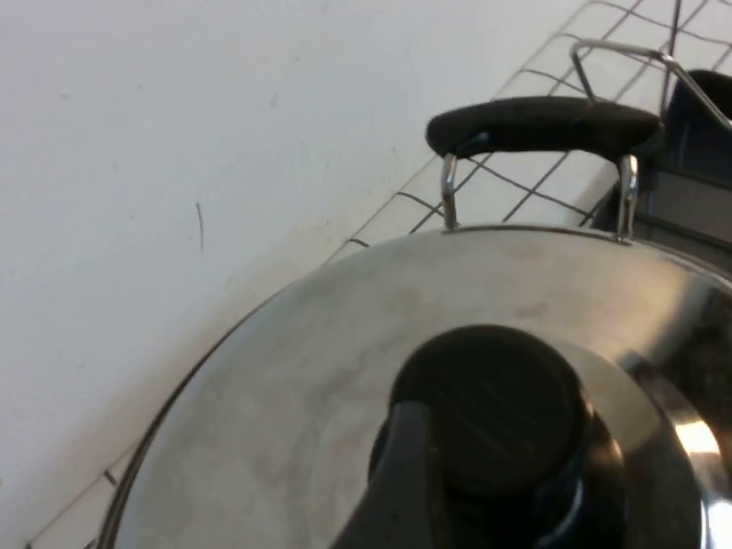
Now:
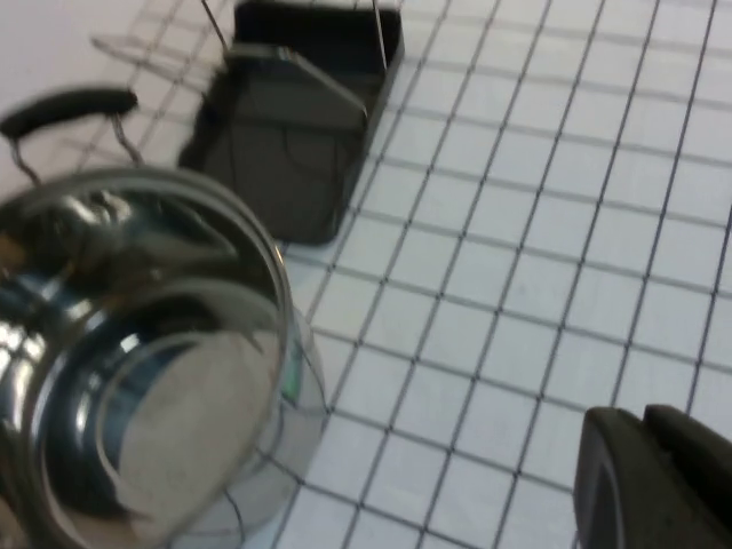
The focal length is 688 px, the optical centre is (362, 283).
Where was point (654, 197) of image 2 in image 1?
out of view
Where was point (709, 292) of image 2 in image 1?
out of view
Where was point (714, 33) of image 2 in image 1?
out of view
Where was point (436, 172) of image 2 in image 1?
out of view
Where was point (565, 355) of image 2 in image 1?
out of view
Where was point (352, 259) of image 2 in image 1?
out of view
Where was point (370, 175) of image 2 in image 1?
out of view
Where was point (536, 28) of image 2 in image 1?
out of view
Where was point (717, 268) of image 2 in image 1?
out of view
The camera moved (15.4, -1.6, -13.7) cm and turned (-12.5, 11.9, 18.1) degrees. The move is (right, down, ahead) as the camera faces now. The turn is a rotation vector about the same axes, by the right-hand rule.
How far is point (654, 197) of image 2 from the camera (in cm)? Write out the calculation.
Same point in image 1: out of view, so can't triangulate
Depth ≈ 47.2 cm
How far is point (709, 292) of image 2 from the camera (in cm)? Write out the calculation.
Same point in image 1: out of view, so can't triangulate
Depth ≈ 43.6 cm
